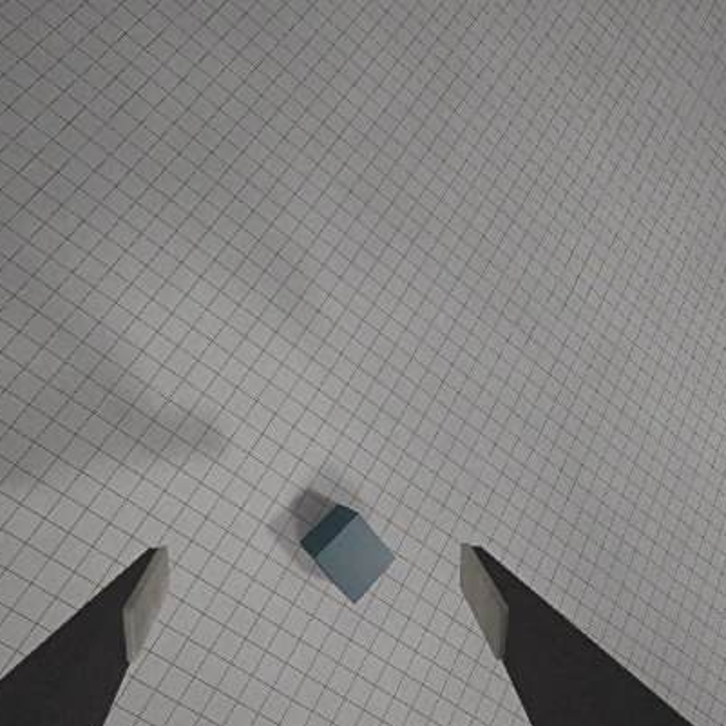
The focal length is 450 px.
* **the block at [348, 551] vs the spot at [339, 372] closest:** block at [348, 551]
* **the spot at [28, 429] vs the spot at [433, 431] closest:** spot at [28, 429]
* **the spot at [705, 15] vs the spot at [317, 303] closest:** spot at [317, 303]
